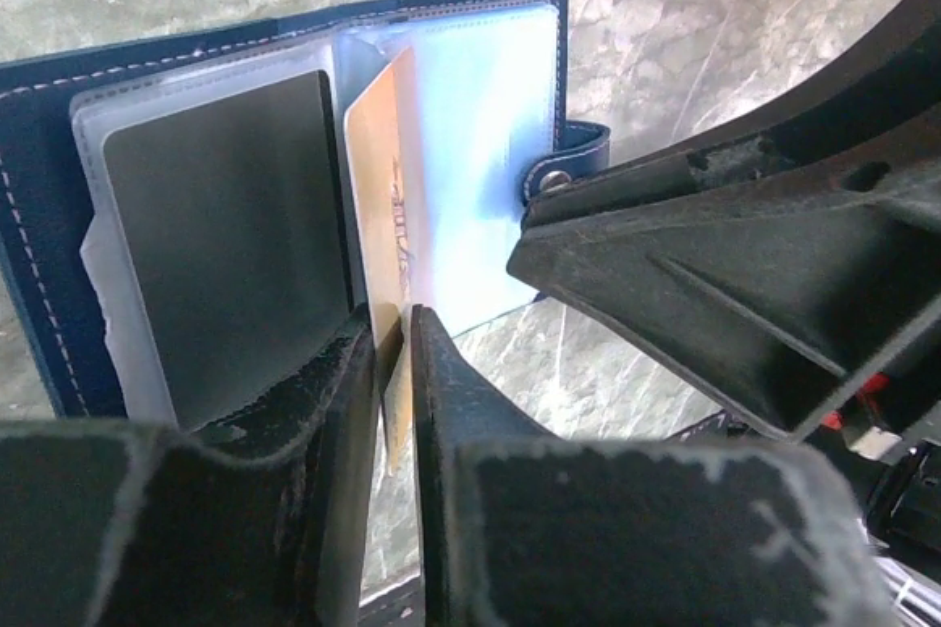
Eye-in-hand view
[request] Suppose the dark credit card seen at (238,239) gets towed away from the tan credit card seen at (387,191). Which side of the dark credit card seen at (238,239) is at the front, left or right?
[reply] left
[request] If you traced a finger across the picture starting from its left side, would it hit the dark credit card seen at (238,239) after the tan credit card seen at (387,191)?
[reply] no
